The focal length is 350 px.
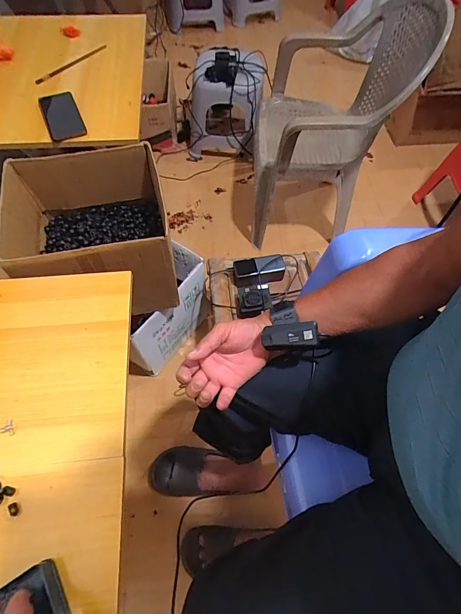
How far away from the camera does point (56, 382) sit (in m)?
0.520

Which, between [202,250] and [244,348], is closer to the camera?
[244,348]

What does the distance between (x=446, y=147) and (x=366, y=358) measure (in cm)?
149.3

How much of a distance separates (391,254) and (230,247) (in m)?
0.862

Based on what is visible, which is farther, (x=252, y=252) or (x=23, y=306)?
(x=252, y=252)

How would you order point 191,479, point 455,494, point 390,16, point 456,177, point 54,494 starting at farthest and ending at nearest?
point 456,177 → point 390,16 → point 191,479 → point 54,494 → point 455,494

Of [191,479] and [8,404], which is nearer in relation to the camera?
[8,404]

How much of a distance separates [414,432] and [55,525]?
1.412 ft

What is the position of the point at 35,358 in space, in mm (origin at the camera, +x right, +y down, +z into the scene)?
(-292, 77, 535)

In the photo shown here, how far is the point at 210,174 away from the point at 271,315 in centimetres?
113.0

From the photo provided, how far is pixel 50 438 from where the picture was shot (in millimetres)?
481

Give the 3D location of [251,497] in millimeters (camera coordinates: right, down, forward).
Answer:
(52, 475, 889)

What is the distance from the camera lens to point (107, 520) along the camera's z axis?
17.24 inches

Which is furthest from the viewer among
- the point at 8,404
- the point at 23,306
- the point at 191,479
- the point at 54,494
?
the point at 191,479

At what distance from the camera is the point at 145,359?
935mm

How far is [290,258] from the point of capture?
96.9cm

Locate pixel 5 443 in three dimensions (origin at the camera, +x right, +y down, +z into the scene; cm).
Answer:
(-29.9, 18.1, 47.5)

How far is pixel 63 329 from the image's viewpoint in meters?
0.556

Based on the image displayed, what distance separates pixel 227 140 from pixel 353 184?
1.942 ft

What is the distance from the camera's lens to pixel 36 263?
1.956 feet

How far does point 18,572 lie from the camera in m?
0.412

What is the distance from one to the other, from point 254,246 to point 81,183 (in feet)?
2.085

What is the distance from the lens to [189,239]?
1.298m
